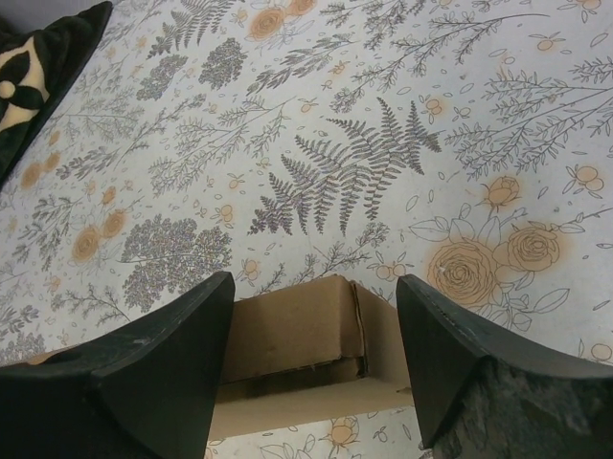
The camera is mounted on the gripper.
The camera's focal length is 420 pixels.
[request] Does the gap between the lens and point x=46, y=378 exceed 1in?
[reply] yes
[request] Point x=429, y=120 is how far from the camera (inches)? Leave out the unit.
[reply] 11
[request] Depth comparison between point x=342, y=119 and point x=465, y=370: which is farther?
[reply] point x=342, y=119
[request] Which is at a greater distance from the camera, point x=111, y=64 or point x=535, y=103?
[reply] point x=111, y=64
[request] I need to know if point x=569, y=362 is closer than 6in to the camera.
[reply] yes
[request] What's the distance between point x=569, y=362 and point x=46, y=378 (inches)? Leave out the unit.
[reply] 3
